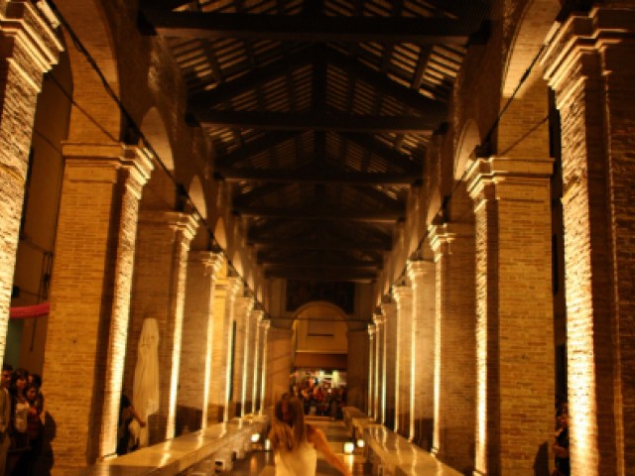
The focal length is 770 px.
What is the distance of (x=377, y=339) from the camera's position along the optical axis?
91.7 ft

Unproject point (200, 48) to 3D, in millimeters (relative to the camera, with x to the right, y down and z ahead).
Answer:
(-1971, -3212, 12994)

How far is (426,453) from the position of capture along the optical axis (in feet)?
39.2

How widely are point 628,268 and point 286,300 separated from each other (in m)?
30.8

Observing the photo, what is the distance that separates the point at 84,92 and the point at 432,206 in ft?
25.7

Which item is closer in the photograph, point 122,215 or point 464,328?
point 122,215

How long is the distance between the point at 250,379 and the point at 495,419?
19449mm

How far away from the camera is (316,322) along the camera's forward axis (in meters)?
40.7

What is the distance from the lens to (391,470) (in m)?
10.5

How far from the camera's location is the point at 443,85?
13667mm

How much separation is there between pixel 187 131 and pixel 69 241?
204 inches

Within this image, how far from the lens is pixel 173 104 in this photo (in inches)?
508

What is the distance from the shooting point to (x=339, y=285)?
36.3m

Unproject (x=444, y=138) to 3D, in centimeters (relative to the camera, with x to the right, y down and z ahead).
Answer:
(232, -183, 1416)

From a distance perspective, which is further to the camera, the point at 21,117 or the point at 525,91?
the point at 525,91

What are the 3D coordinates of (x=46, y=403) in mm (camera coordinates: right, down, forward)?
(-3180, 1936, 8987)

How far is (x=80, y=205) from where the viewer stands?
9.48m

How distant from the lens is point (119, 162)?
31.5 feet

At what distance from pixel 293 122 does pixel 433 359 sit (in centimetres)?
537

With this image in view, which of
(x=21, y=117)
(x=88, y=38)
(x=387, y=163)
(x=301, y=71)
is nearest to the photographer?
(x=21, y=117)

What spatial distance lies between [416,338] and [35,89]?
10471mm

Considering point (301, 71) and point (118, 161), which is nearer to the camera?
point (118, 161)

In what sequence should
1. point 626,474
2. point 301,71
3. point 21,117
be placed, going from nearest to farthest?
1. point 626,474
2. point 21,117
3. point 301,71
